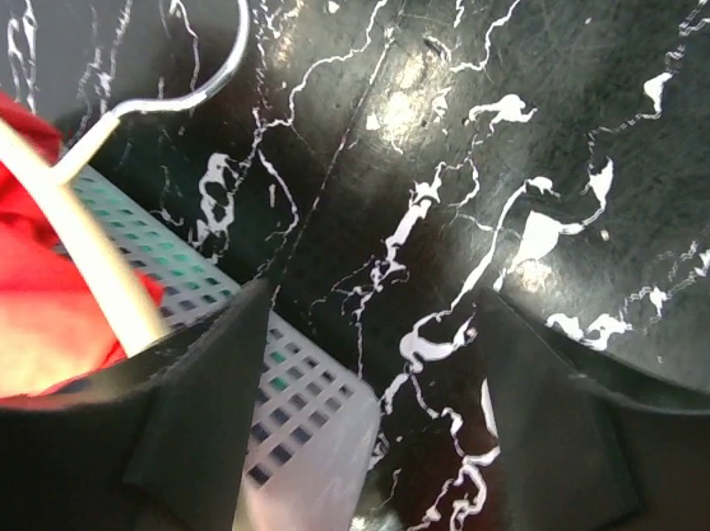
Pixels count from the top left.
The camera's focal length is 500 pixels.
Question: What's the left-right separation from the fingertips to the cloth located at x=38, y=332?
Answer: Looks like 3.6 in to the left.

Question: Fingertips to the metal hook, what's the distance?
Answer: Something like 3.9 in.

